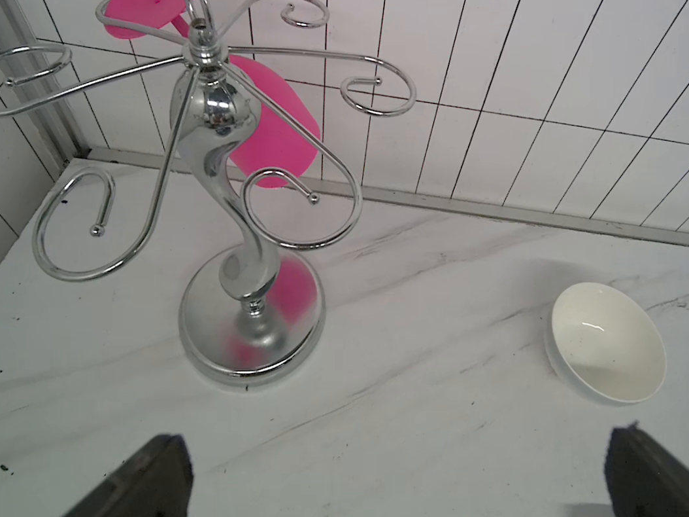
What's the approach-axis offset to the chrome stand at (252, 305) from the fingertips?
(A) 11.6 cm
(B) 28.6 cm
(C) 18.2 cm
B
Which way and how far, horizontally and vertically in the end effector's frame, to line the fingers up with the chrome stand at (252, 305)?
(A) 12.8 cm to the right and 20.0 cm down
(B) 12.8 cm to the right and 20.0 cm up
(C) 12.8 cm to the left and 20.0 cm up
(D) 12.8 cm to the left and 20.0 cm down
D
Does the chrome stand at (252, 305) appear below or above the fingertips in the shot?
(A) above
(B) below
A
